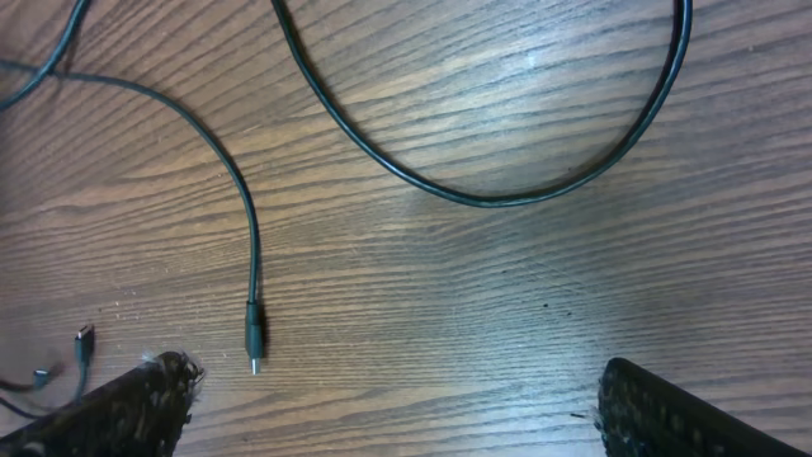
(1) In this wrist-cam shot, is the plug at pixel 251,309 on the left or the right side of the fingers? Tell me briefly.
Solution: Left, no doubt.
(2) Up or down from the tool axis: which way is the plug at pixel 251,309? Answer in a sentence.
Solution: Go down.
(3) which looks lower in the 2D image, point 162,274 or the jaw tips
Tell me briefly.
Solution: The jaw tips are lower in the 2D image.
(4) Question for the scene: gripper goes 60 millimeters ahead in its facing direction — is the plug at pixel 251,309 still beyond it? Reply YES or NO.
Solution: YES
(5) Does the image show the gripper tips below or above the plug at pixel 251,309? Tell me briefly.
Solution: In the image, the gripper tips are below the plug at pixel 251,309.
